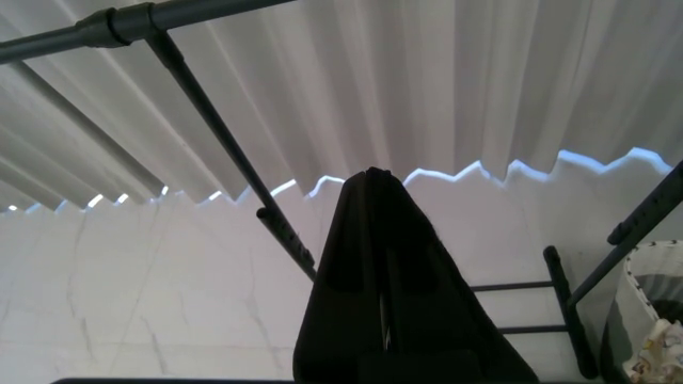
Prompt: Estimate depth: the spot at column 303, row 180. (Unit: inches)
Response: I'd estimate 59 inches.

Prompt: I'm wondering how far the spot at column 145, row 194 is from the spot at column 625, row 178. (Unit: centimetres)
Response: Approximately 210 centimetres.

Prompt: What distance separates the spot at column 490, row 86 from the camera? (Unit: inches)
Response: It's 43 inches away.

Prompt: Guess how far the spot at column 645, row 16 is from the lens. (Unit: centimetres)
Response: It's roughly 88 centimetres from the lens.

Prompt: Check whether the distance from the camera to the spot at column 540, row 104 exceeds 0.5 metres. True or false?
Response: True.

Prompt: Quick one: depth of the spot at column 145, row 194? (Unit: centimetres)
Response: The depth is 173 centimetres.

